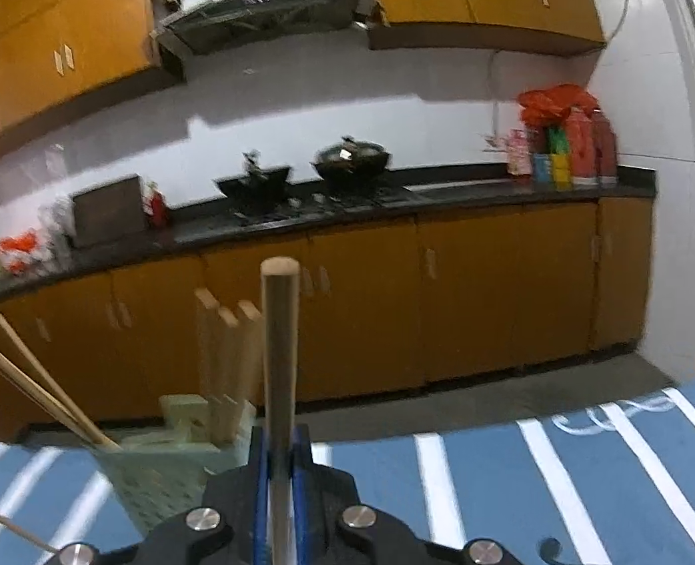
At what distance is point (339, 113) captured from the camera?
1798 millimetres

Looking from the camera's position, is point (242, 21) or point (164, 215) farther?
point (164, 215)

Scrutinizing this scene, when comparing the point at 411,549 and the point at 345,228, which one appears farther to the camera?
the point at 345,228

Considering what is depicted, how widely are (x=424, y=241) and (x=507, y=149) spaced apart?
85.2 centimetres

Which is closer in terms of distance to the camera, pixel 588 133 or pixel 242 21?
pixel 242 21

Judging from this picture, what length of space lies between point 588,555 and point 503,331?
1347mm

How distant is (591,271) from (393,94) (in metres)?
1.162

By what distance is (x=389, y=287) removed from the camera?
1.452m

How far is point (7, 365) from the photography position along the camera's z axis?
20.6cm

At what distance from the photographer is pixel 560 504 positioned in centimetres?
31.7

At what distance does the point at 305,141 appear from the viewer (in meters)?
1.817

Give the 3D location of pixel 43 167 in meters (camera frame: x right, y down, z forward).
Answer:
(-1.574, -0.686, 1.693)

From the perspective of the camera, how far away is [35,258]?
5.605 feet

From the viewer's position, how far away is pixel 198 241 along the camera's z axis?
134.1 cm

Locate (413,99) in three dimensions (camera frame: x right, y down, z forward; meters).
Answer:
(0.339, -0.870, 1.806)

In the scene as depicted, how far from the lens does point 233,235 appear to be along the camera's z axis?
1.344 metres

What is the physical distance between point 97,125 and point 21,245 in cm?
76.4

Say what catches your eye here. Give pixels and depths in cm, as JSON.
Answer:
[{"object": "chopstick", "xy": [279, 384], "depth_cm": 8.7}]
